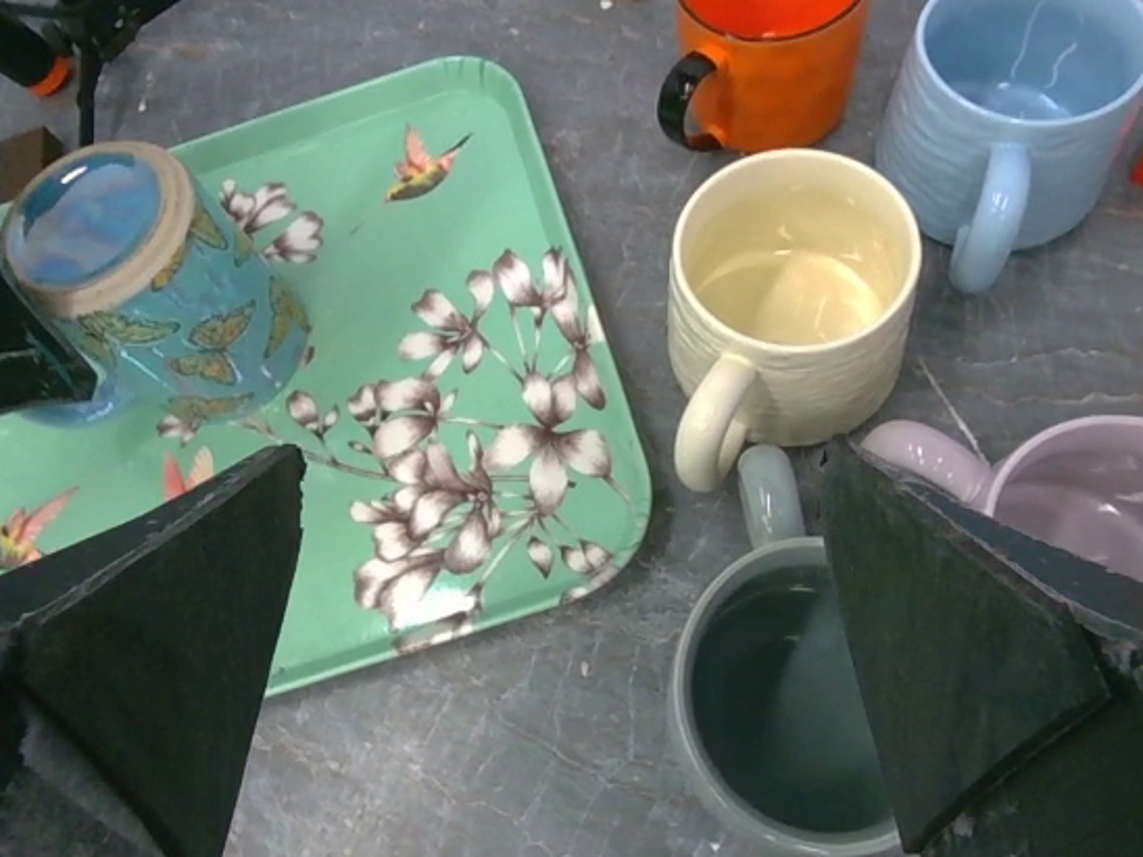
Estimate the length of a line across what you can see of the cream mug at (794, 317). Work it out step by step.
Physical size ≈ 11.9 cm
Endpoints: (794, 149), (794, 445)
Size in pixels = 445 − 149 = 296 px
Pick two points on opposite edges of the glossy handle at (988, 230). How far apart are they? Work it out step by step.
Physical size ≈ 6.0 cm
Endpoints: (965, 290), (1022, 147)
Size in pixels = √((1022 − 965)² + (290 − 147)²) = 154 px
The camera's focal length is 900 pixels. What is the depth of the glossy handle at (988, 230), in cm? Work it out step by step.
Depth = focal length × physical size ÷ size in pixels = 900 × 6.0 ÷ 154 = 35.1 cm
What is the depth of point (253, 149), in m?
0.506
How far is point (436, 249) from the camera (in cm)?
45.9
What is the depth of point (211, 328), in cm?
37.4
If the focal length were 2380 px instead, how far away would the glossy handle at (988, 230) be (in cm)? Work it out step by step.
Depth = focal length × physical size ÷ size in pixels = 2380 × 6.0 ÷ 154 = 92.7 cm
